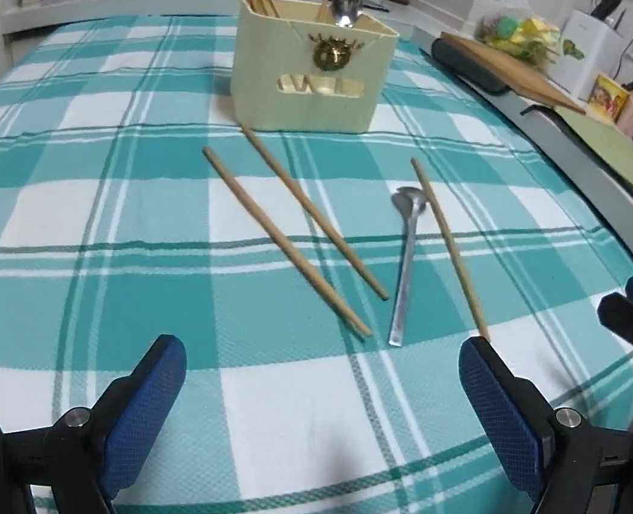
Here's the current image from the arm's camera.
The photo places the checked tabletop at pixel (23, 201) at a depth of 0.240 m.
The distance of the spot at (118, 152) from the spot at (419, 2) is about 1.244 m.
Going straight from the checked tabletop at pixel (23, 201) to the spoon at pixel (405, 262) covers 0.321 m.
